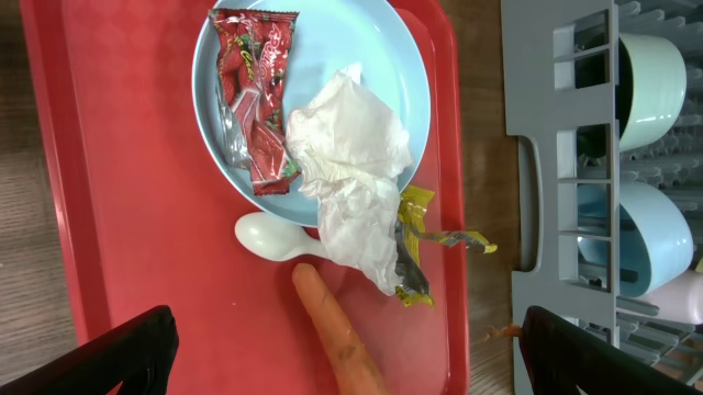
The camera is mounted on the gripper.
When a scanner sweeps this picture from top to bottom, does it reach the white spoon near (269, 236) later than the white tissue near (347, 137)?
a) yes b) no

a

A stop to keep the white spoon near (269, 236) from being shoved away by the gripper should go on which side of the white spoon near (269, 236), left or right, in the camera's view?
a) left b) right

a

